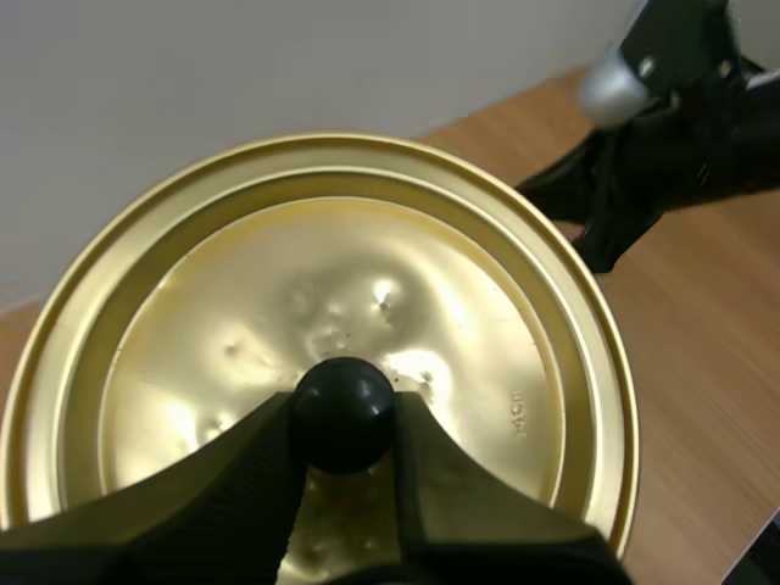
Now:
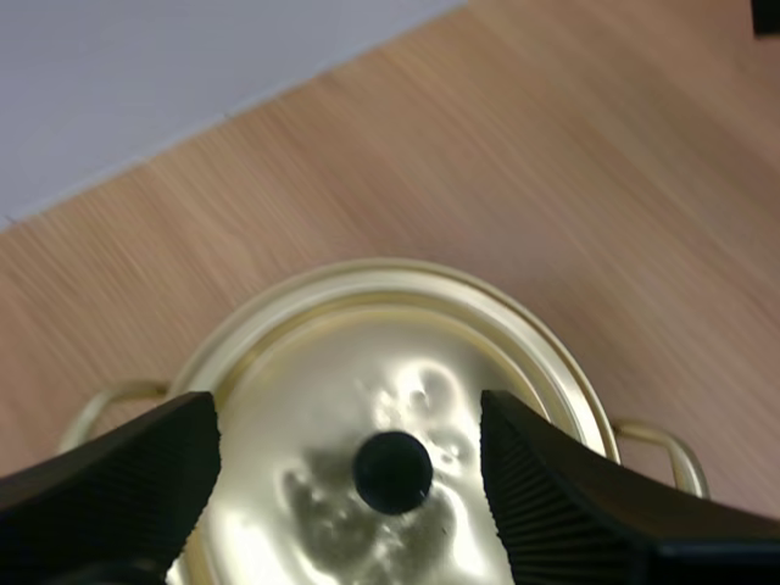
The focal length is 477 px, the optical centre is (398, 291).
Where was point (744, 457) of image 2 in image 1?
hidden
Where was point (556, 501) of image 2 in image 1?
on the gripper
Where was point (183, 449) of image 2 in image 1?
on the gripper
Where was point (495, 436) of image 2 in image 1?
on the gripper
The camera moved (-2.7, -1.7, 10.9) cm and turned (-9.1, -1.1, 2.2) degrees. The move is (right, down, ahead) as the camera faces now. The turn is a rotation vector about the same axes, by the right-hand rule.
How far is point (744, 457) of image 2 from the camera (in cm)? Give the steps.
Match in image 1: hidden, so can't triangulate
Depth ≈ 25.1 cm
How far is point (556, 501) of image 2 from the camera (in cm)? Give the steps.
Match in image 1: it moves with the camera, so can't triangulate
Depth ≈ 7.3 cm
